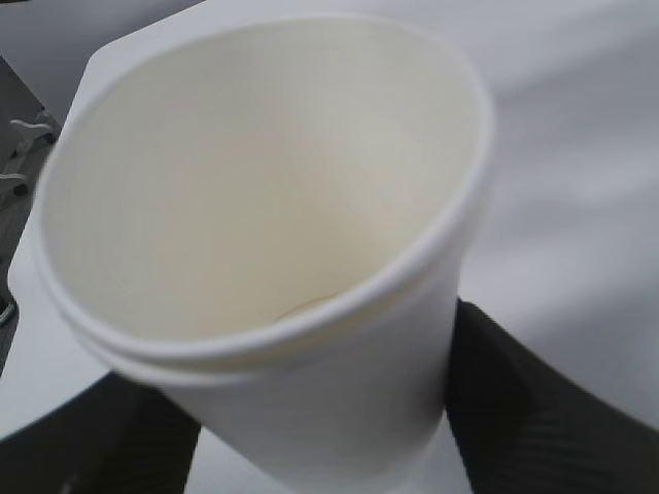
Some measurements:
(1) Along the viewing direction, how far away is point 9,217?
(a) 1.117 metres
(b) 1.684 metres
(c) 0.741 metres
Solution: (b) 1.684 metres
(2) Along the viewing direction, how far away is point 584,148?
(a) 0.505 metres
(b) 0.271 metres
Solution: (b) 0.271 metres
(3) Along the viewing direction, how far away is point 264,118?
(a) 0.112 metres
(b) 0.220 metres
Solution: (a) 0.112 metres
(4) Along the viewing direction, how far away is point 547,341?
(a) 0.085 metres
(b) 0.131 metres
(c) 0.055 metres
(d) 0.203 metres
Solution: (d) 0.203 metres
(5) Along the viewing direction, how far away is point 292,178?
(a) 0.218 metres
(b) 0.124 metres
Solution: (b) 0.124 metres
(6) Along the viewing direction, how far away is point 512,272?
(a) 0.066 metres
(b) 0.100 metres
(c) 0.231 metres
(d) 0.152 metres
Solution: (c) 0.231 metres
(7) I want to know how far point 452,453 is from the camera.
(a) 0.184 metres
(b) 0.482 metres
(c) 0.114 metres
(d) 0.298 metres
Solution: (a) 0.184 metres
